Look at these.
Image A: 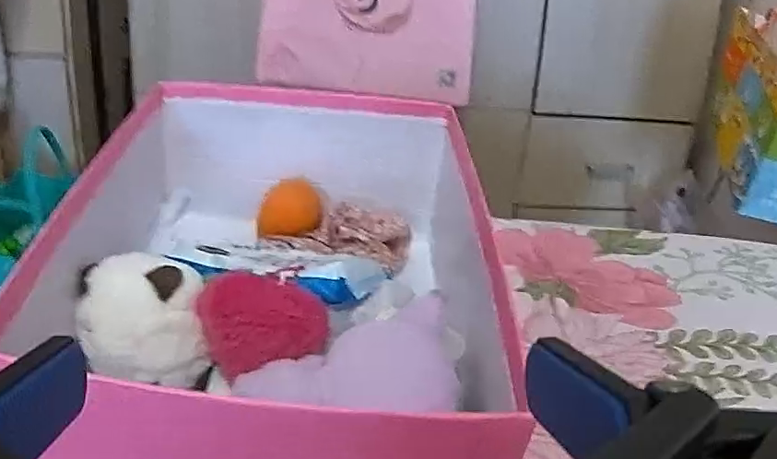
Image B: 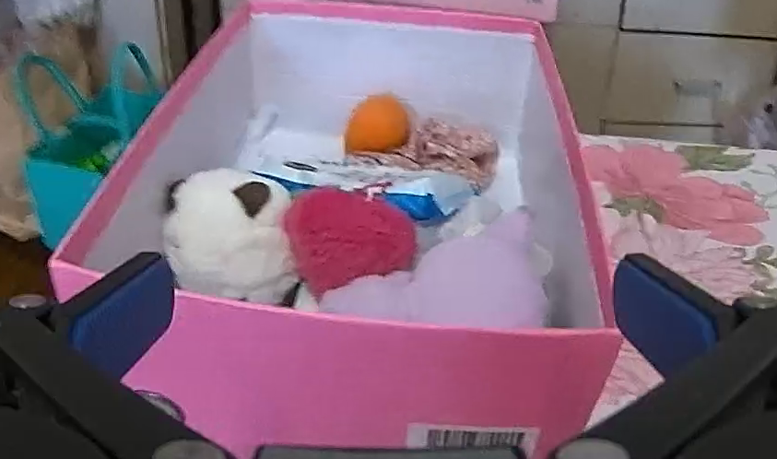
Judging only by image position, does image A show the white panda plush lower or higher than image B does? Lower
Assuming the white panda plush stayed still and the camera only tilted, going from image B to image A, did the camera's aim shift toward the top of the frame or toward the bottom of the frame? Toward the top of the frame
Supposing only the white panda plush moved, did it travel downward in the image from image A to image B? No
